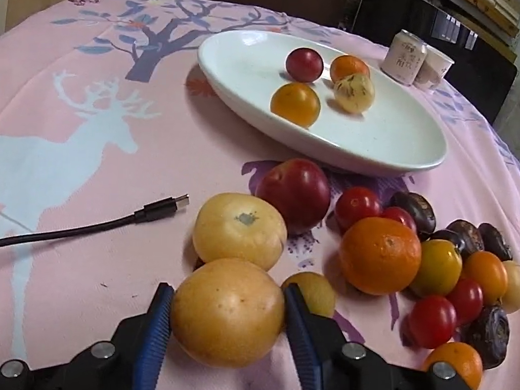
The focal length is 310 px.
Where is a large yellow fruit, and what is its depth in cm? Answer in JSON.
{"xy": [227, 314], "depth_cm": 10.0}
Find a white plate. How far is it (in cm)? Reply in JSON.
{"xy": [396, 138], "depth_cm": 27.5}
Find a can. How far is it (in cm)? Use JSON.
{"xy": [407, 54], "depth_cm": 40.9}
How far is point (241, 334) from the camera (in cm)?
9.9
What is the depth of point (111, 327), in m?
0.122
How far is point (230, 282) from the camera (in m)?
0.107
